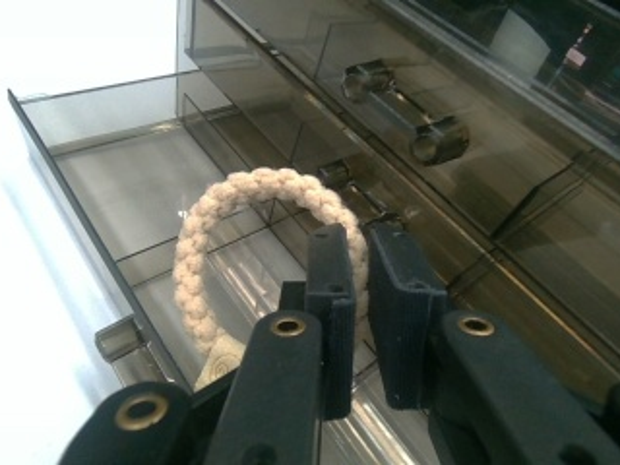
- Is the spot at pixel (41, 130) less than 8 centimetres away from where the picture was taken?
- nope
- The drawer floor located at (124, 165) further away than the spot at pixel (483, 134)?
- yep
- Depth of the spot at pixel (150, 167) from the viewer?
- about 18.4 centimetres
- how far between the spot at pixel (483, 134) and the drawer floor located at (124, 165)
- about 14.7 centimetres
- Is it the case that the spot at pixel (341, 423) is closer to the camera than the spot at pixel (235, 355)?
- nope
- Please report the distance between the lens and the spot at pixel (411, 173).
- about 11.4 centimetres
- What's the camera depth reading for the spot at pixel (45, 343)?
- about 12.8 centimetres
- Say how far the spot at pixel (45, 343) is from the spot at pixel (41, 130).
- about 8.3 centimetres
